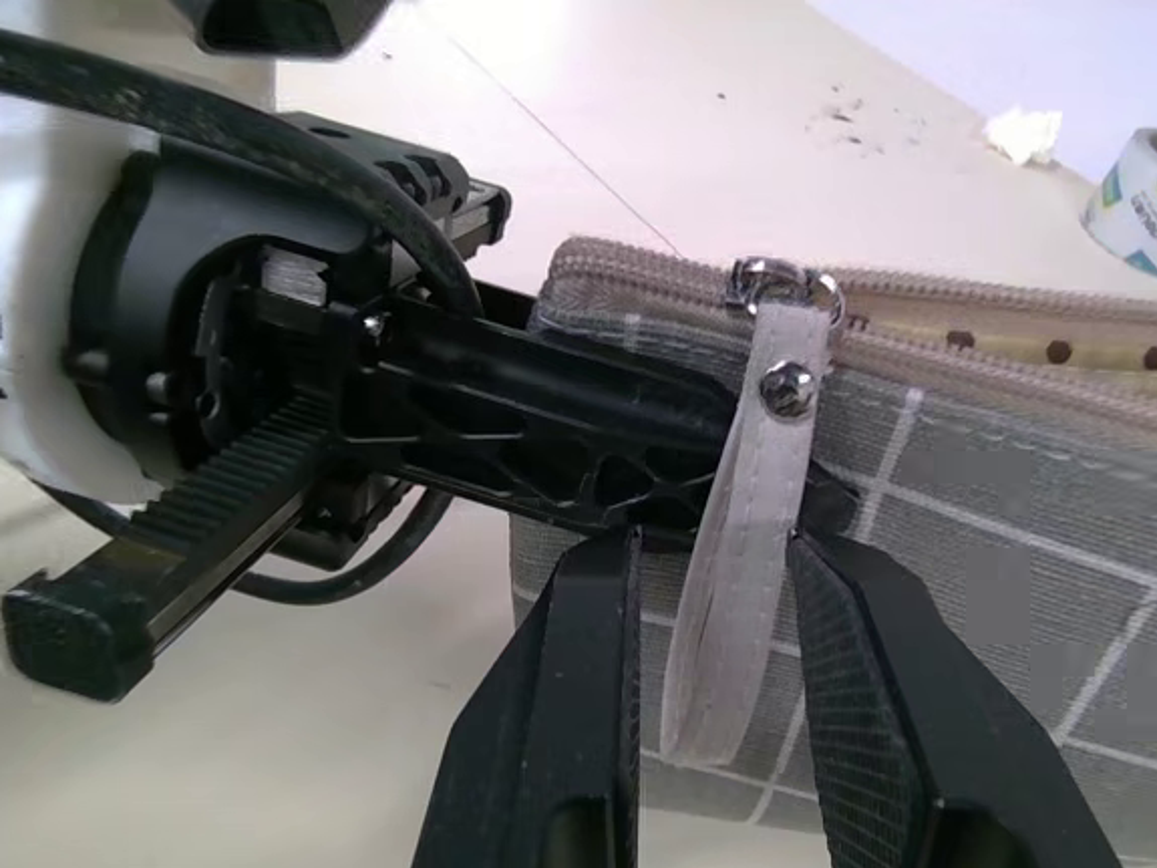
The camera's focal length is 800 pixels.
open gripper how much for the grey pull strap? Reply in plain English.
=> I'd say 11mm.
Work out how long the grey pull strap is. Reply in plain English.
=> That's around 66mm.
What is the depth value of the zip slider? Reply in plain English.
=> 103mm, roughly.
